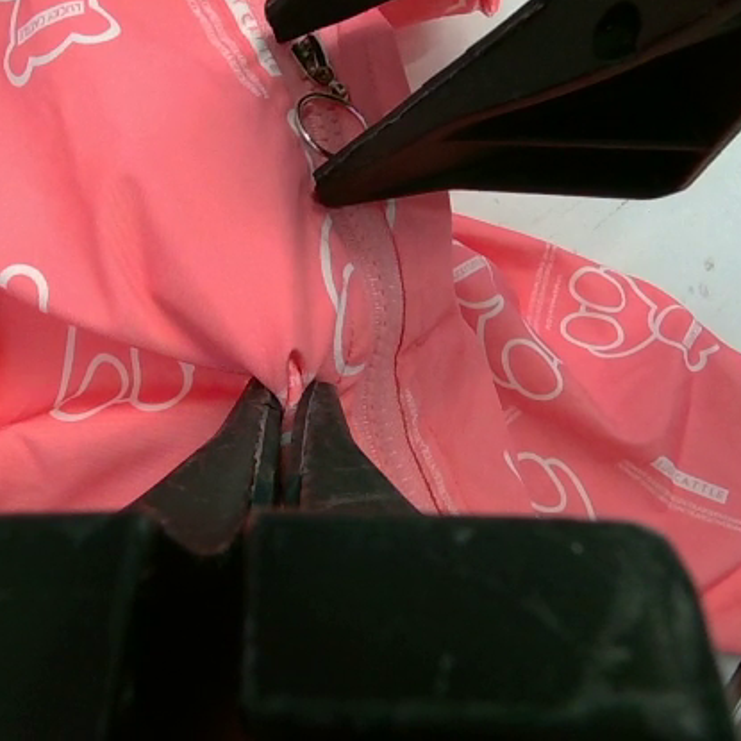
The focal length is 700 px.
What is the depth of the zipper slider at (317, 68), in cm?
18.0
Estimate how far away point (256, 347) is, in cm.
13.6
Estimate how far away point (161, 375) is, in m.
0.163
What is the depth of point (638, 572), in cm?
3.3
